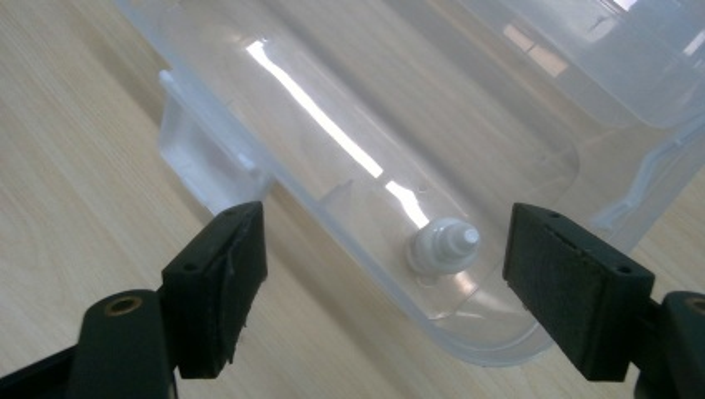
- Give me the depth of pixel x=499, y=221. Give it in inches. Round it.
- Relative to the camera, pixel x=499, y=221 sits at a depth of 10 in.
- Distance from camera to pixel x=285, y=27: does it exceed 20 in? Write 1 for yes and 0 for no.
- 0
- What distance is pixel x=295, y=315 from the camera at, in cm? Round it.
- Pixel x=295, y=315 is at a depth of 23 cm.
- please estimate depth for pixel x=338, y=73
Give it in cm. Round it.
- In camera coordinates, pixel x=338, y=73 has a depth of 27 cm.
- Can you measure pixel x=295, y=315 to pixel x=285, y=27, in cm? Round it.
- distance from pixel x=295, y=315 to pixel x=285, y=27 is roughly 21 cm
